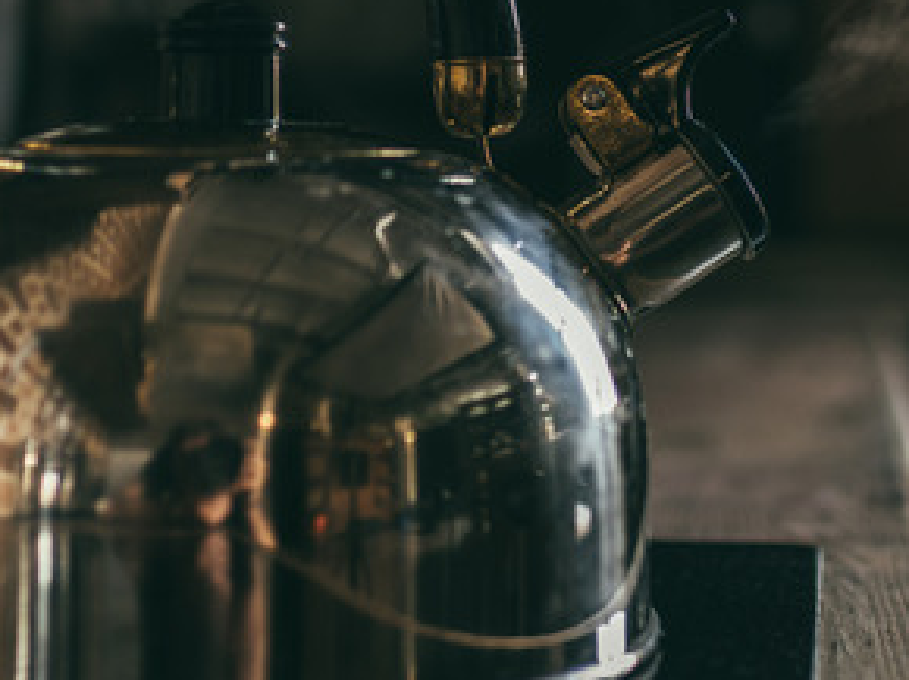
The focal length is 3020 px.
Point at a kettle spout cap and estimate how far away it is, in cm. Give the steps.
Location: (659, 170)
Edges: (644, 48), (675, 296)
Size in the image = sqrt((675 - 644)^2 + (296 - 48)^2) = 250 px
Actual size ≈ 6.3 cm
Depth = focal length * actual size / size in the image = 3020 * 6.3 / 250 = 76.1 cm
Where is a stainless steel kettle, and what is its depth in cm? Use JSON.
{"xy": [233, 349], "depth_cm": 65.1}
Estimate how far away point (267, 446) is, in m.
0.646
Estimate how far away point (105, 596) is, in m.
0.637
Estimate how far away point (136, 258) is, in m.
0.661
